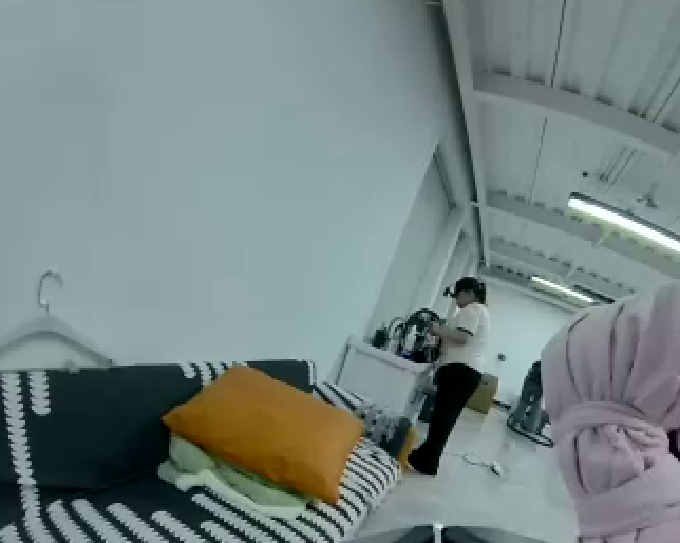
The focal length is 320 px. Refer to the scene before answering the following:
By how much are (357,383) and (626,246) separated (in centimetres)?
302.7

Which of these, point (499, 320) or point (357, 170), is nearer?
point (357, 170)

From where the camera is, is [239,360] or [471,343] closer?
[239,360]

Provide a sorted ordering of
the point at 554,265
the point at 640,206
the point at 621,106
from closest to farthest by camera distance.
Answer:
the point at 621,106, the point at 640,206, the point at 554,265

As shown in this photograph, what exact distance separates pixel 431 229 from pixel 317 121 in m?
2.138

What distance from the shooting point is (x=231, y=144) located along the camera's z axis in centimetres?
99.4

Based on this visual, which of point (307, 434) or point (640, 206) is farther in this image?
point (640, 206)

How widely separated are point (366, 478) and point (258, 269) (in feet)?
2.893

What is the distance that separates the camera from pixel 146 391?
835 mm

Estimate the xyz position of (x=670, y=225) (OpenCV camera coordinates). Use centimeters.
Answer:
(279.4, -65.6, 195.5)

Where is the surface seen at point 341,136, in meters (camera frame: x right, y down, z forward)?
(-0.011, -0.579, 1.420)

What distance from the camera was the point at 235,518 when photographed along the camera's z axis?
0.657 meters

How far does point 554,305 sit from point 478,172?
1.932 meters

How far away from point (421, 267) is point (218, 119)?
257.5 centimetres

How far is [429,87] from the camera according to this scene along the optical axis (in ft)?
6.387

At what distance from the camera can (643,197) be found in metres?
1.965

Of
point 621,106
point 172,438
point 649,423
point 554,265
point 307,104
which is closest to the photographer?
point 649,423

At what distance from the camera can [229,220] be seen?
1065 millimetres

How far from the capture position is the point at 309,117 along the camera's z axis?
123.2cm

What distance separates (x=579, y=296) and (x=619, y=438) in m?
4.078

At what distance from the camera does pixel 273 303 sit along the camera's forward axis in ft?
4.367

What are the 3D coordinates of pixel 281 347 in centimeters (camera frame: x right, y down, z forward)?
(-26.5, 32.6, 142.3)

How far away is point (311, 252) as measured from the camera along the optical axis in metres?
1.474
